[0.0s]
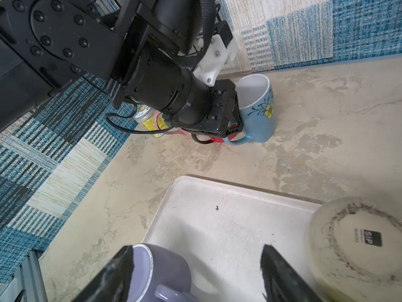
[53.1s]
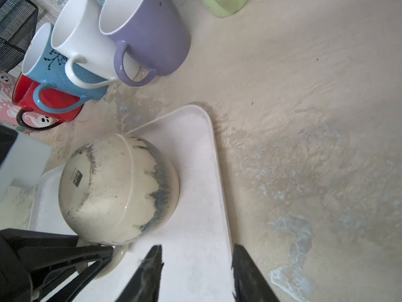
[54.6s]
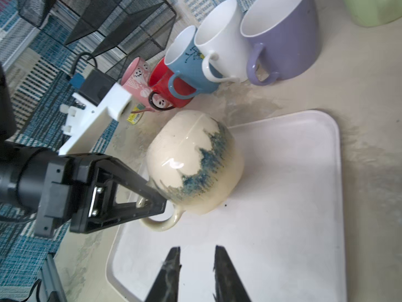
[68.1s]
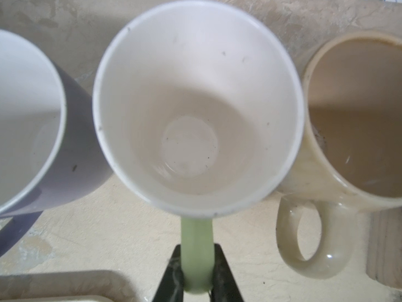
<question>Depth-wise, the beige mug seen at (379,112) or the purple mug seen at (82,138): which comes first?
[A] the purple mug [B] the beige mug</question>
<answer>A</answer>
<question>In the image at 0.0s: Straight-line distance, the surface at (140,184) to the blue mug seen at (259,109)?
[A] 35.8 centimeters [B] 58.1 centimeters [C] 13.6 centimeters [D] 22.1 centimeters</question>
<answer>A</answer>
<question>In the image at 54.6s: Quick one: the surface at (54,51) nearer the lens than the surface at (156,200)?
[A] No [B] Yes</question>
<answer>A</answer>
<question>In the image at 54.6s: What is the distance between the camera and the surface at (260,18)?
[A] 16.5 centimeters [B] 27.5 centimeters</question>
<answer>B</answer>
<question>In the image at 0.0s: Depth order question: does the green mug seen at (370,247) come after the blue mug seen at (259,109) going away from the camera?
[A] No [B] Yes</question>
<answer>A</answer>
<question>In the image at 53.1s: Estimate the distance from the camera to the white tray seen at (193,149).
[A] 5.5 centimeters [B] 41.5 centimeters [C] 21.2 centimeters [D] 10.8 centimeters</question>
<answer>C</answer>
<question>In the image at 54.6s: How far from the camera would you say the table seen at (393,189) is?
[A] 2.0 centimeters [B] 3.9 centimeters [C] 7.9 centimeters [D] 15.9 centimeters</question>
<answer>D</answer>
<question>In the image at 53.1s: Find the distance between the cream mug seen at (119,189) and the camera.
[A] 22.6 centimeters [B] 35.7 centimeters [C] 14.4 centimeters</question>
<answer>C</answer>
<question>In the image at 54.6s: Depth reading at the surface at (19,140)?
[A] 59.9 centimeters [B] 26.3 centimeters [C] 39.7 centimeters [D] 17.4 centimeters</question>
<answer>A</answer>
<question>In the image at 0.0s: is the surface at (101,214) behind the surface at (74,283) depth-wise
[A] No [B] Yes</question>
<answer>B</answer>
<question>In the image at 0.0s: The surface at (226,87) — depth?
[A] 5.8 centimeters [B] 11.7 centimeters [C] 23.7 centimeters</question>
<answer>C</answer>
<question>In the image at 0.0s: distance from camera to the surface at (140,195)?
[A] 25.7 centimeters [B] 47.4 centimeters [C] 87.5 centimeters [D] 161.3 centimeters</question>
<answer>B</answer>
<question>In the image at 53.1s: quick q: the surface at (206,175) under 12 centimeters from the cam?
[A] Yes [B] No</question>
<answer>B</answer>
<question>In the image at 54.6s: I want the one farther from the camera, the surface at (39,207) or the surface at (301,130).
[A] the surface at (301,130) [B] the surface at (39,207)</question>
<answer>A</answer>
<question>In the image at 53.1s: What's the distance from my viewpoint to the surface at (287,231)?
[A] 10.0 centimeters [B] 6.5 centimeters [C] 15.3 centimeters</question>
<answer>C</answer>
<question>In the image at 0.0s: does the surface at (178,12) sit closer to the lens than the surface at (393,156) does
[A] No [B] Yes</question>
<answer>B</answer>
